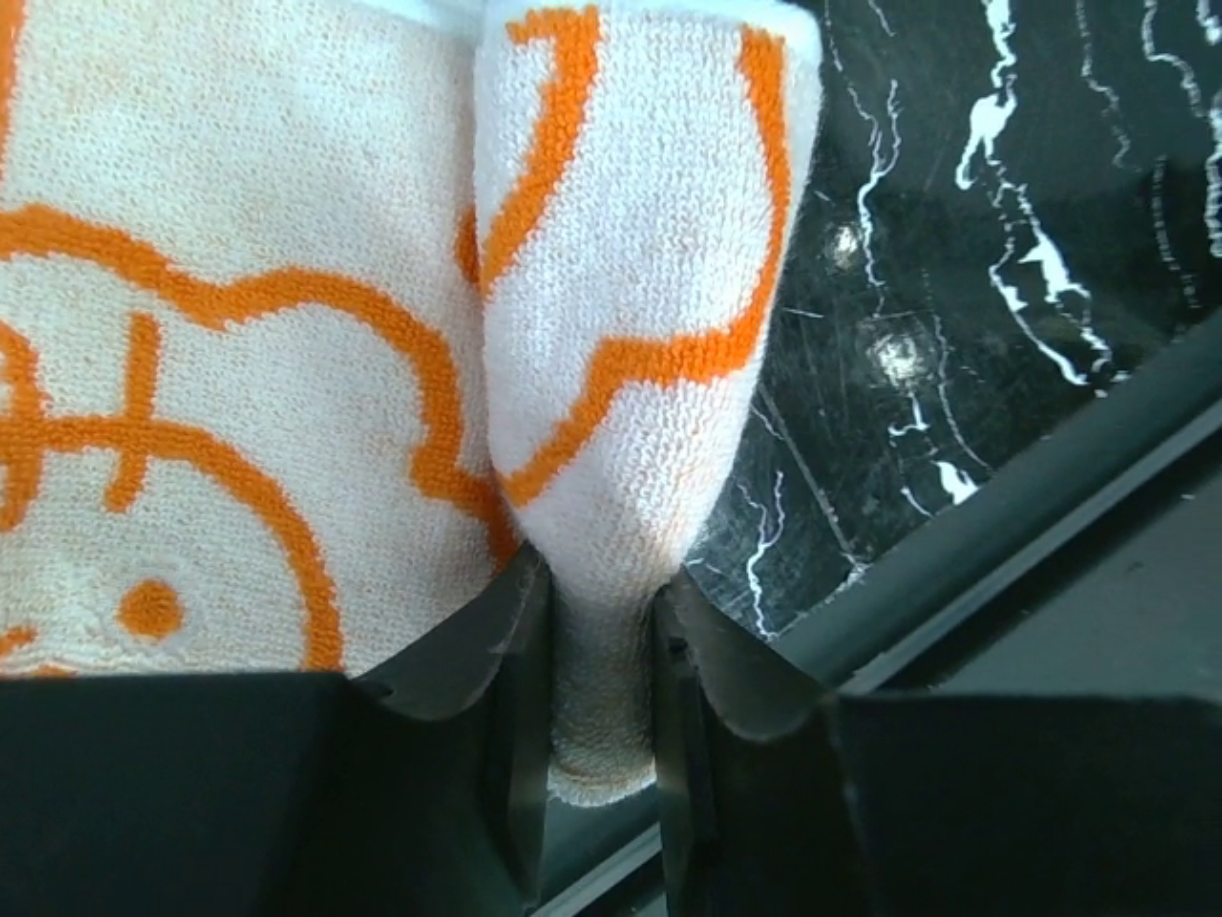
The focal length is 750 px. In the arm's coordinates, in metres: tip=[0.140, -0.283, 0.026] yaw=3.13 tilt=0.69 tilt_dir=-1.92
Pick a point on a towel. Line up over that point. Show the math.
Towel: pixel (388, 291)
Spot straight below the gripper: (604, 562)
Gap right in the picture ≈ -0.039 m
Gap up in the picture ≈ 0.053 m
Picture right, in the arm's axes = (cos(yaw), sin(yaw)) = (cos(3.13), sin(3.13)) = (-1.000, 0.012)
Picture up, in the arm's axes = (-sin(yaw), cos(yaw)) = (-0.012, -1.000)
Move = gap right · picture right + gap up · picture up = -0.039 · (-1.000, 0.012) + 0.053 · (-0.012, -1.000) = (0.038, -0.053) m
New position = tip + move = (0.140, -0.283) + (0.038, -0.053) = (0.178, -0.336) m
Length of the move = √(0.038² + (-0.053)²) = 0.065 m
Already lined up (within 0.02 m)? 0.065 ≥ 0.02, so no
